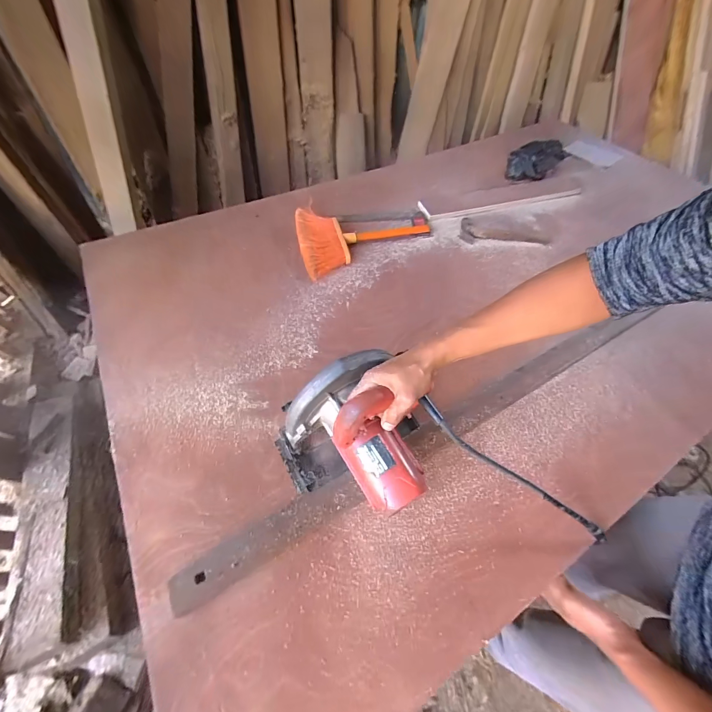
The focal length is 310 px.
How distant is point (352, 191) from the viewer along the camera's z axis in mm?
1105

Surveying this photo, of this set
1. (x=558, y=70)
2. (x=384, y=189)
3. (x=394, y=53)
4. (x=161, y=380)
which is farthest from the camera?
(x=558, y=70)

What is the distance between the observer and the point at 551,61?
1.454 m

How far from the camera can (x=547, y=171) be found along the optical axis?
3.510 ft

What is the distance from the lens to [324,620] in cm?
43.5

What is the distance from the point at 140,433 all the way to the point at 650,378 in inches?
41.72

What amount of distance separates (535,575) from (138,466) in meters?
0.667

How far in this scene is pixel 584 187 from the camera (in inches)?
42.34

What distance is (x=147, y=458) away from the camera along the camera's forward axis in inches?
21.80

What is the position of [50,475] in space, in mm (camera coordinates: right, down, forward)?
(-941, 370, 964)

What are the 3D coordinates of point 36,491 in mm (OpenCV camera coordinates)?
(-962, 407, 940)

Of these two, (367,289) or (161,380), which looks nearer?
(161,380)

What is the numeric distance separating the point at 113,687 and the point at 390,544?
901mm

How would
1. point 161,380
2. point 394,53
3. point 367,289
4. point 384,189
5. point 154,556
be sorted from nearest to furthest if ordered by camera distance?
1. point 154,556
2. point 161,380
3. point 367,289
4. point 384,189
5. point 394,53

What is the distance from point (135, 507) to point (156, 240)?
0.726 meters

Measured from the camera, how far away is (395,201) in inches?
45.47

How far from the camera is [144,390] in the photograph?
24.66 inches

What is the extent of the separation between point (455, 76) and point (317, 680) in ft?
6.395

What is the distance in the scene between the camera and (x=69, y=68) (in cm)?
116.3

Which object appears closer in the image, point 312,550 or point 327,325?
point 312,550

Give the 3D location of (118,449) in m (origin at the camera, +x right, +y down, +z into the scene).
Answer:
(-0.423, 0.167, 0.558)

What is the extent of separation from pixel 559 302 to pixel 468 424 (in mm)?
291

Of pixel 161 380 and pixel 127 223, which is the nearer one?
pixel 161 380
